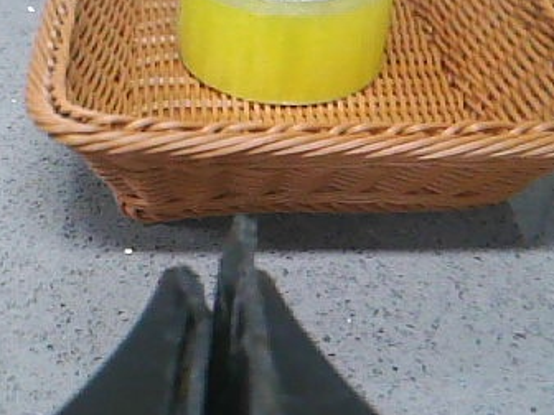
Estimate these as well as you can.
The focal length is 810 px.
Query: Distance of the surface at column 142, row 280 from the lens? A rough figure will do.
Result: 32 cm.
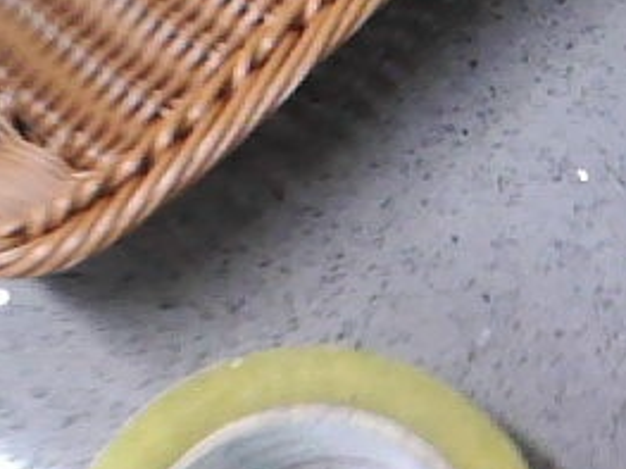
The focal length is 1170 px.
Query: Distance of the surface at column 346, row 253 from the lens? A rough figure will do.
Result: 33 cm.
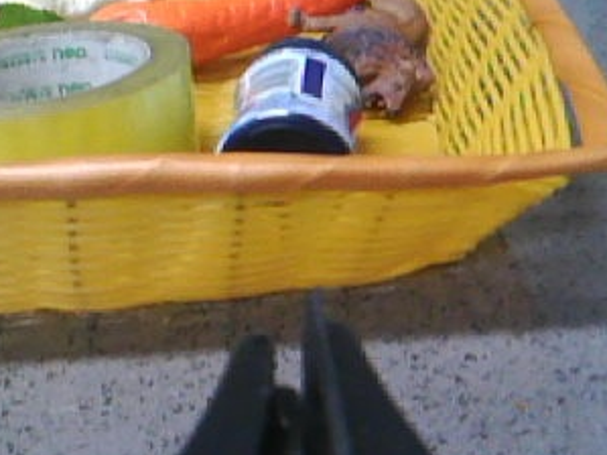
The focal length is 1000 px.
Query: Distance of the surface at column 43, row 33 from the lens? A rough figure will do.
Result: 39 cm.
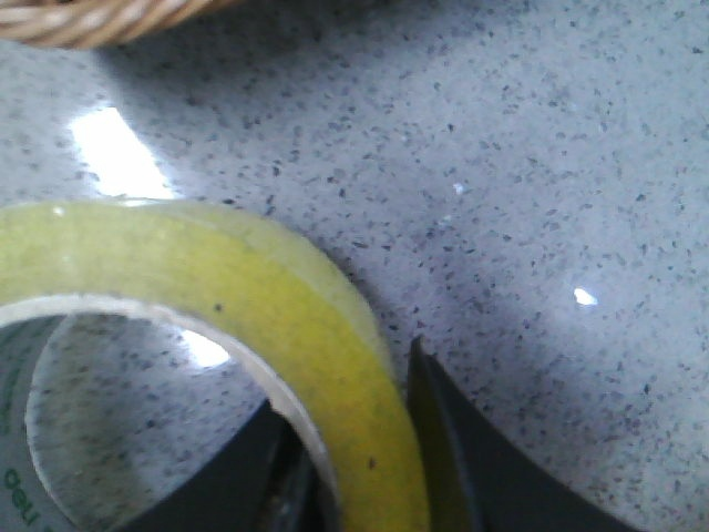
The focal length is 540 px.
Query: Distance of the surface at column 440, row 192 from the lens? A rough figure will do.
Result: 17 cm.
